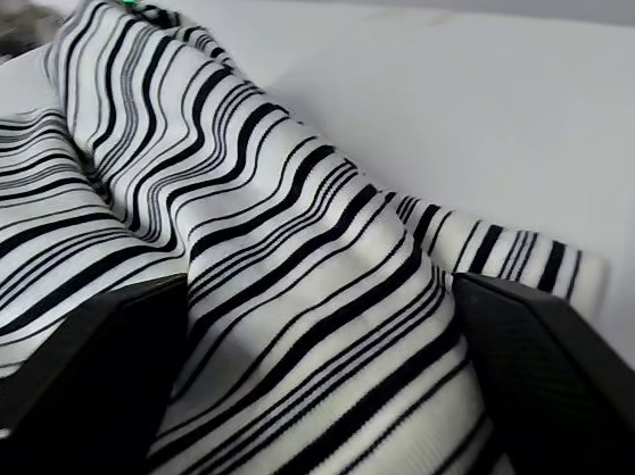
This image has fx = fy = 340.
Query: From where this photo was taken, how far away is the point at 288,330? [mm]
Result: ~88 mm
Query: Does the camera see the point at 5,234 from a shorter distance than the point at 200,42? Write 1 for yes and 0 for no.
Result: 1
Query: How far away from the viewer does the point at 183,226 sit? [mm]
Result: ~118 mm
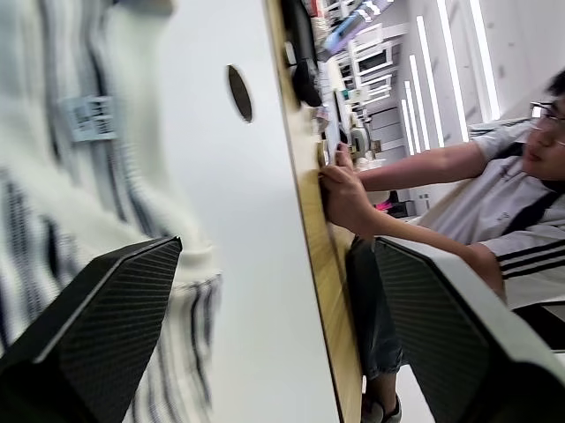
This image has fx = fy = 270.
Query: From where this photo was taken, how far away is the point at 294,211? [mm]
Result: ~345 mm
Query: Does the camera see the point at 229,73 from a shorter distance than the point at 134,290? Write 1 for yes and 0 for no.
Result: 0
Query: How far away from the viewer does the point at 276,76 sit? [mm]
Result: ~368 mm
